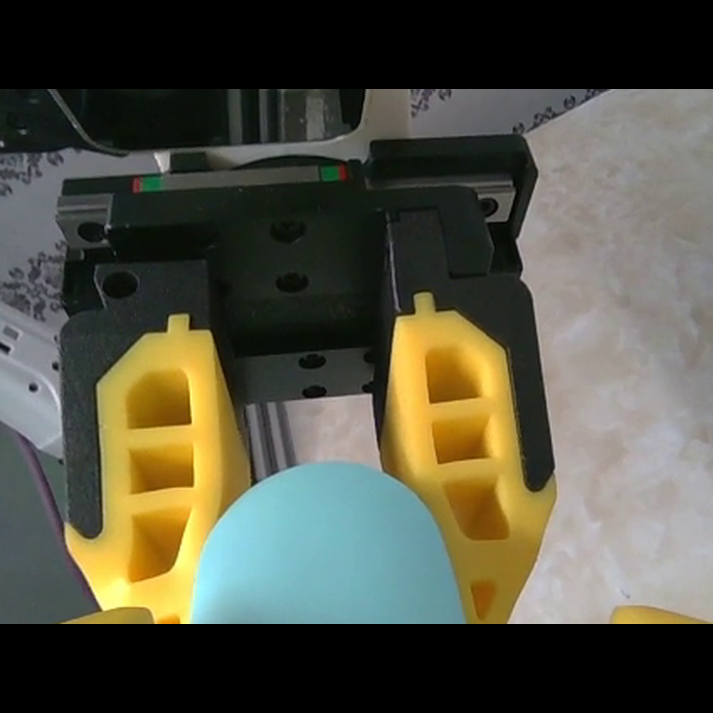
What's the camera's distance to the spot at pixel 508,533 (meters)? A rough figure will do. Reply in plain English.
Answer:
I'd say 0.11 m.
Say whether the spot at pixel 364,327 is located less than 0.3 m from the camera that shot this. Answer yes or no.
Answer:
yes
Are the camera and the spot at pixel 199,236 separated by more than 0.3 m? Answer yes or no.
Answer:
no
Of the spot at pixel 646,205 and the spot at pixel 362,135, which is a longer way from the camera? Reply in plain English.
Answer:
The spot at pixel 646,205 is the farther one.
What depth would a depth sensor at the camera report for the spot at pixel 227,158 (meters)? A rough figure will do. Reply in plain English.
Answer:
Its depth is about 0.13 m.
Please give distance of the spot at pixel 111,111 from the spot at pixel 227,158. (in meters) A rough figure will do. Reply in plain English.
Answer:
Somewhere around 0.05 m.
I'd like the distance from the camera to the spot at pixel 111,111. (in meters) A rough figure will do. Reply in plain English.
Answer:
Its depth is about 0.09 m.
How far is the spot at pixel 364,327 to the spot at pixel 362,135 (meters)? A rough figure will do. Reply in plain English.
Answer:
Best guess: 0.04 m.
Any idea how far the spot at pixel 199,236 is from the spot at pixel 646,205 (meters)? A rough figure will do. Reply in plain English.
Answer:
That's roughly 0.49 m.
